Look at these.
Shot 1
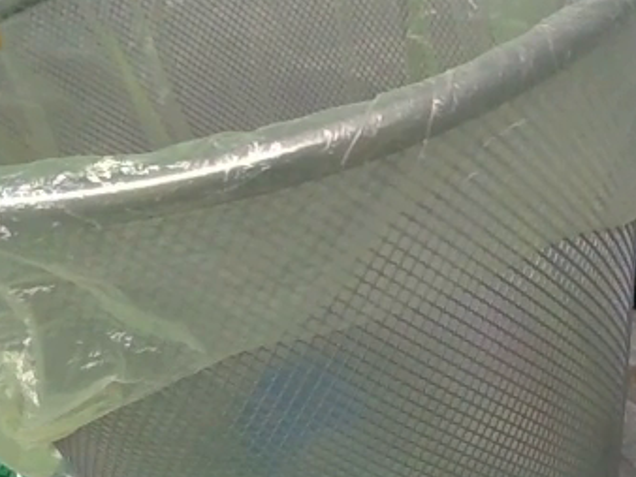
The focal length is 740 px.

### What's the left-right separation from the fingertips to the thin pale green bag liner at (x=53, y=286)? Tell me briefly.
Roughly 4.6 cm to the left.

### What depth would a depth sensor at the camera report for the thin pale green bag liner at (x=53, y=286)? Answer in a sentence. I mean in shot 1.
The depth is 14.6 cm.

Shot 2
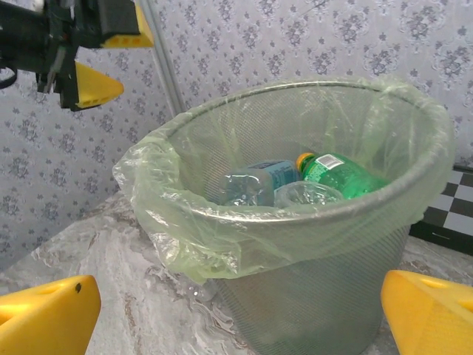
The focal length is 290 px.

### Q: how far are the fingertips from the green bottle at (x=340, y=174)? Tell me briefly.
21.6 cm from the fingertips.

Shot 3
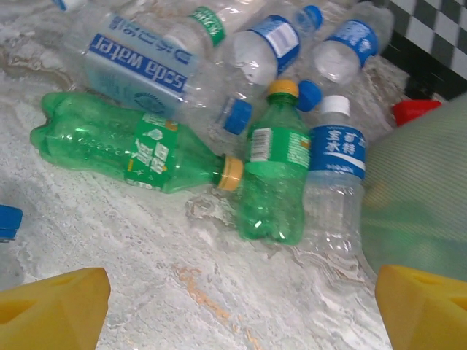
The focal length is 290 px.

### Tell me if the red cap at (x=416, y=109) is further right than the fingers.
yes

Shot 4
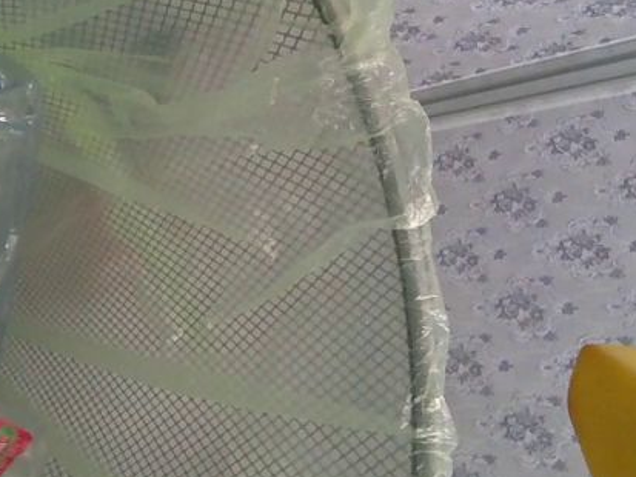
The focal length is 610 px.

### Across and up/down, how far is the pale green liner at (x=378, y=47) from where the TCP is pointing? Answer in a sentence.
Shift 2.9 cm to the right and 3.0 cm up.

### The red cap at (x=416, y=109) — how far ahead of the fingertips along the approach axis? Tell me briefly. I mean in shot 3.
30.2 cm from the fingertips.

